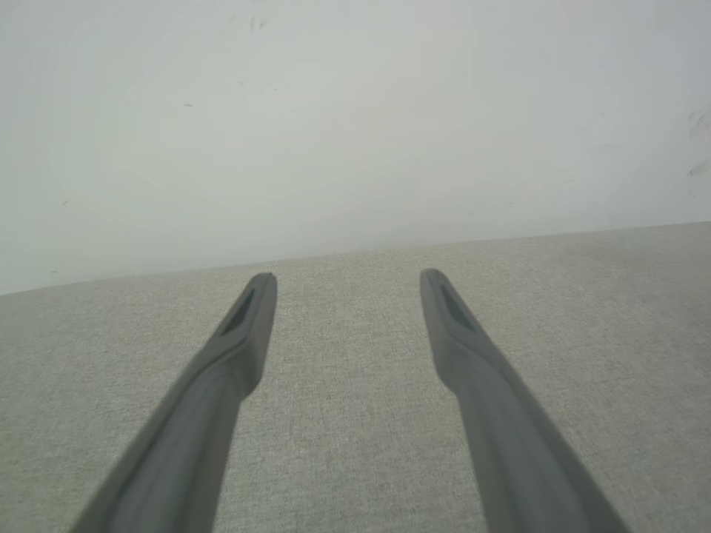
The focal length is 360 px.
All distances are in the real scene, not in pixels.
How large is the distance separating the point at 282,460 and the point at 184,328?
0.524ft

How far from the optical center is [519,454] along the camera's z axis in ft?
0.188

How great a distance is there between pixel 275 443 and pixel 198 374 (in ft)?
0.502

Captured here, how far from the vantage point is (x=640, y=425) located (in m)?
0.200

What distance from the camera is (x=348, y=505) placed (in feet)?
0.583

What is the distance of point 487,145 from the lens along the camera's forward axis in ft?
1.825

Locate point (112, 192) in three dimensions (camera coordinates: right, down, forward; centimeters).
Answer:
(-36.2, -11.0, 54.1)

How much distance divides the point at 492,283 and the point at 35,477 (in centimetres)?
35.1

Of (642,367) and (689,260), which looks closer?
(642,367)

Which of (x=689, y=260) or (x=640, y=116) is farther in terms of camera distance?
(x=640, y=116)

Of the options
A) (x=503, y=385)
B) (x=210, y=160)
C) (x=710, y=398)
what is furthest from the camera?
(x=210, y=160)

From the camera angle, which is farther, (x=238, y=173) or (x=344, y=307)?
(x=238, y=173)

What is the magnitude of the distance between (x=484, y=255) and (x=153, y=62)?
0.486m

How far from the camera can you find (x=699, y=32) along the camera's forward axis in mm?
503

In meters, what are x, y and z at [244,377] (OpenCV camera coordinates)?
(-0.026, 0.026, 0.085)

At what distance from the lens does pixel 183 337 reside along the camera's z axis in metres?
0.297

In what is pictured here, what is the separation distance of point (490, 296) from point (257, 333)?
0.271m

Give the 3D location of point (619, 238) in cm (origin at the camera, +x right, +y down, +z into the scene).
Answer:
(32.2, -3.4, 42.3)

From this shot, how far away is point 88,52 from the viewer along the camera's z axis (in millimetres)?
453

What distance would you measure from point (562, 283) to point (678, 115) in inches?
19.65

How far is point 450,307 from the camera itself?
8.8 centimetres

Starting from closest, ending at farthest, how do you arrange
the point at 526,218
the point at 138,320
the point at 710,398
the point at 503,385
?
1. the point at 503,385
2. the point at 710,398
3. the point at 138,320
4. the point at 526,218

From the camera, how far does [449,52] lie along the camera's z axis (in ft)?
1.602
